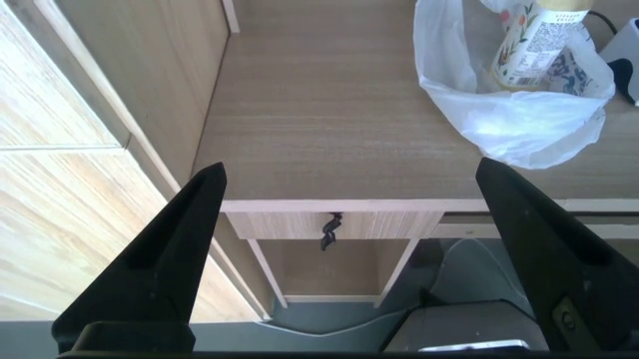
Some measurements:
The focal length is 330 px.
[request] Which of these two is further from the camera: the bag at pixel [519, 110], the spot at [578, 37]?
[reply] That's the spot at [578, 37].
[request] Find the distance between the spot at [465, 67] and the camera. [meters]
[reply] Estimated at 0.460 meters.
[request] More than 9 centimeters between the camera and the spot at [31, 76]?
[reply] Yes.
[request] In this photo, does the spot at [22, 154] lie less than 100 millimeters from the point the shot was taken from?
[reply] No.
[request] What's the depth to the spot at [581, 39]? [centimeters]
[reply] About 40.6 centimeters.
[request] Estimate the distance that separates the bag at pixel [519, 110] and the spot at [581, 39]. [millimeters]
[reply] Somewhere around 162 millimeters.
